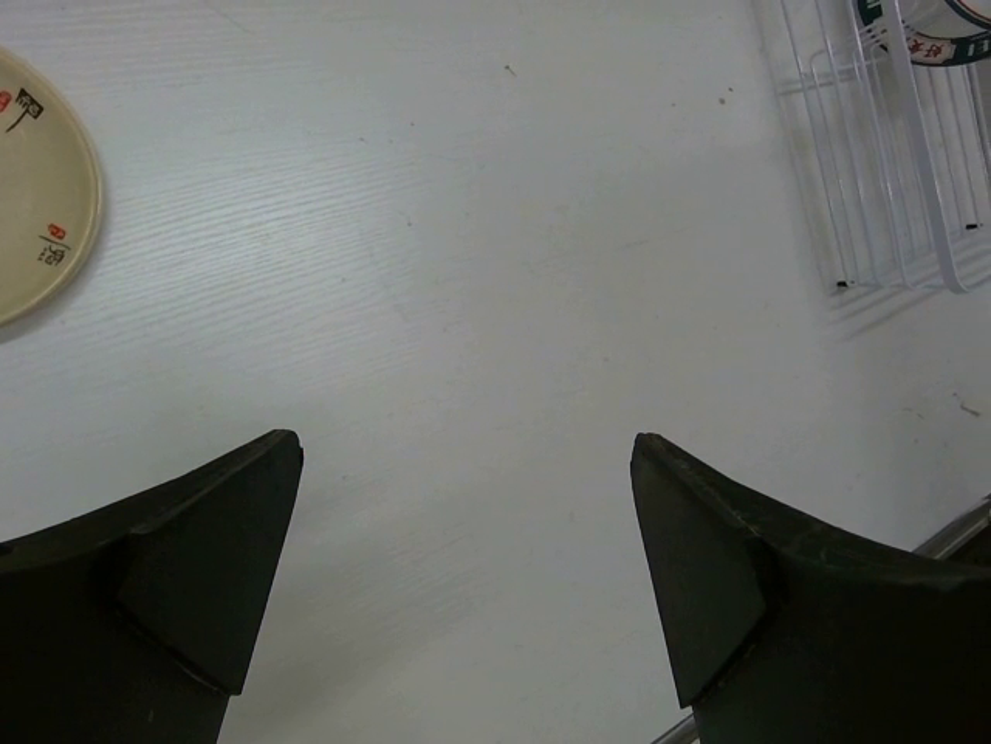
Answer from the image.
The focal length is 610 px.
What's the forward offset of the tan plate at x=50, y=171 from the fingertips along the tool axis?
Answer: 19.9 centimeters
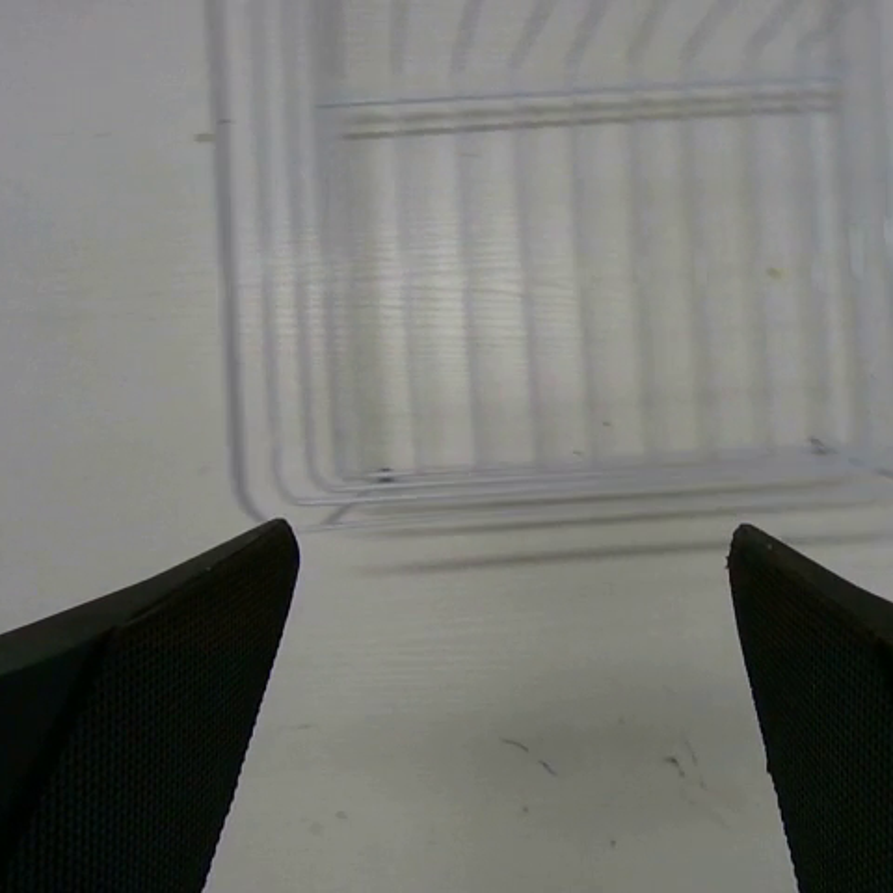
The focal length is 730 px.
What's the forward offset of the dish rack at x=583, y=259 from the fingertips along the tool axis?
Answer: 25.3 centimeters
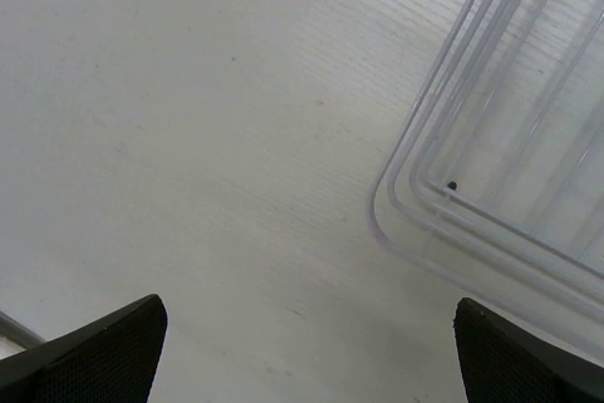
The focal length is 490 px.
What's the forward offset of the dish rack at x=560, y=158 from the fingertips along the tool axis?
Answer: 14.6 centimeters
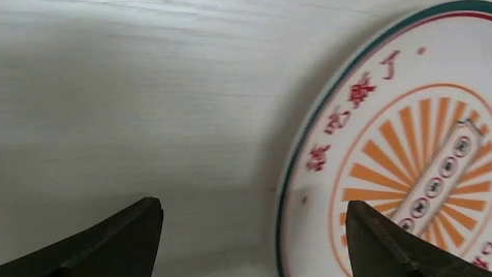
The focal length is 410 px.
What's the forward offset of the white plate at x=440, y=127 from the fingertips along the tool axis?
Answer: 5.9 centimeters
